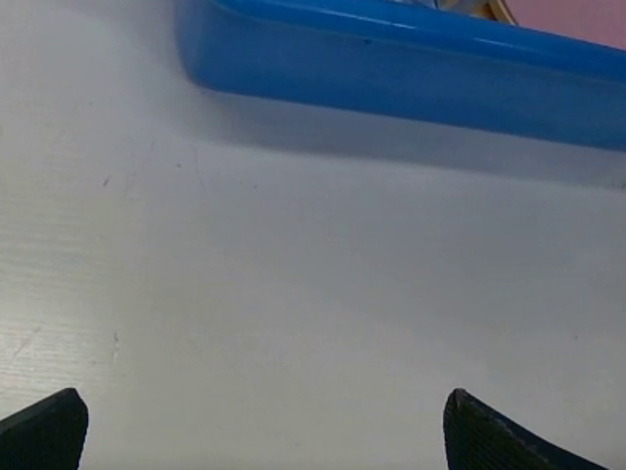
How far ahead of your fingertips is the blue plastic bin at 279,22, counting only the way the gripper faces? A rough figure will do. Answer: Close to 23cm.
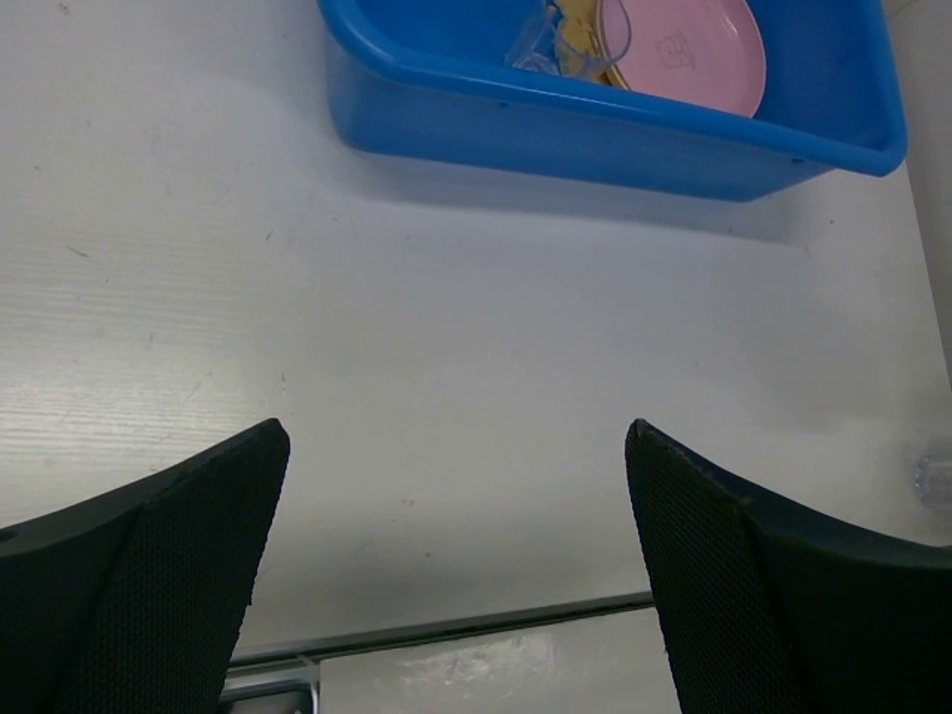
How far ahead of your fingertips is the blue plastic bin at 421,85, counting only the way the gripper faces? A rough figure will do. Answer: Close to 24cm.
